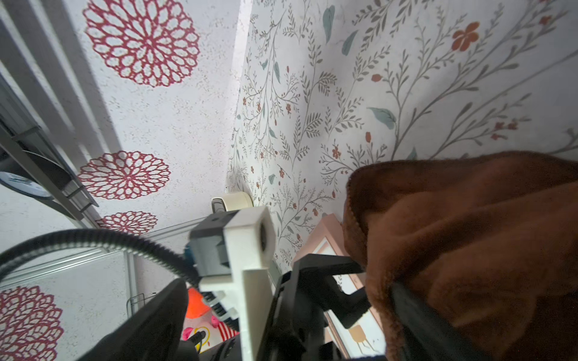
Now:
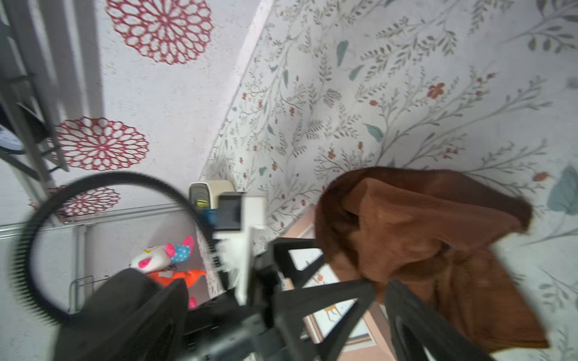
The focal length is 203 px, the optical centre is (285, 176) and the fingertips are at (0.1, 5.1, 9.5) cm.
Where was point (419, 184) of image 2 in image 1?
[465, 178]
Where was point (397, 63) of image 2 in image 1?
[401, 13]
